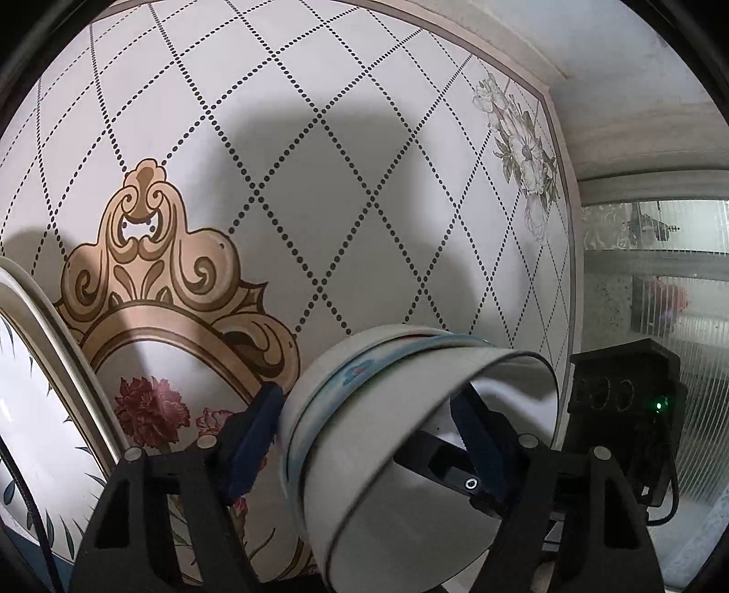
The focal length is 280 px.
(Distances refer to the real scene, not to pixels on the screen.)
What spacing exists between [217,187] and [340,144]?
75mm

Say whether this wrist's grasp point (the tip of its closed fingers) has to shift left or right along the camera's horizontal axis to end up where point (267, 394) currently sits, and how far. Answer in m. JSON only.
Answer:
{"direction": "left", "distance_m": 0.038}

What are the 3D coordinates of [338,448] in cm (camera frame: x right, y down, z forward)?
(-0.8, 3.8, 7.0)

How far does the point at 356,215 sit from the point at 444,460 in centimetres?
13.2

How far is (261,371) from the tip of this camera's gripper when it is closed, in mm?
56

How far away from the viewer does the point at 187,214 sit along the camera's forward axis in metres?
0.114

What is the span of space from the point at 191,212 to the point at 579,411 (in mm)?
258

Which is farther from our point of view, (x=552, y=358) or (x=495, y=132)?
(x=552, y=358)

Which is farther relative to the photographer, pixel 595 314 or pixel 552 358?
pixel 595 314

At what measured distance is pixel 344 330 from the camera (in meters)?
0.156

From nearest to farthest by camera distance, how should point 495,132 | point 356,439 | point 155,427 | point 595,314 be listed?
point 356,439
point 155,427
point 495,132
point 595,314

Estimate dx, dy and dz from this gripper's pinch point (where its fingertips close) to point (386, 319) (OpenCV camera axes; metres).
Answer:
(0.012, -0.028, 0.036)

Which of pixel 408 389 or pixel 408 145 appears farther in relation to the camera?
pixel 408 145

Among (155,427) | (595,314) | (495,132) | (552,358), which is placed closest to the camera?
(155,427)

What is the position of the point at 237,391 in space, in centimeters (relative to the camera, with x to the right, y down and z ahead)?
(-6.8, 4.3, 13.3)

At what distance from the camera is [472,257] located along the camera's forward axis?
0.194 m

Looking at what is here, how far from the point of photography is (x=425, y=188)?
0.172 meters

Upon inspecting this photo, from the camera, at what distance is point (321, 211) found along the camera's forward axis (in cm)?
14.4

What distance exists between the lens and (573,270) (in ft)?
0.921

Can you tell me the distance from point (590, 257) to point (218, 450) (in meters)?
0.548

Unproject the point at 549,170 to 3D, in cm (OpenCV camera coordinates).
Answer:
(21.3, -16.2, 24.6)

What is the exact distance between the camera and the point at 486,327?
20.7 centimetres

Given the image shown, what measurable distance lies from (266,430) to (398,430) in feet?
0.171

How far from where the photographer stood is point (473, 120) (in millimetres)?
190

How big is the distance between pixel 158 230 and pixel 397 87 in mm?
182

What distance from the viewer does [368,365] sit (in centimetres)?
8.5

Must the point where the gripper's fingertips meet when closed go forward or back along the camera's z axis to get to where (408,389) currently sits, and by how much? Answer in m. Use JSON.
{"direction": "back", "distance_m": 0.059}
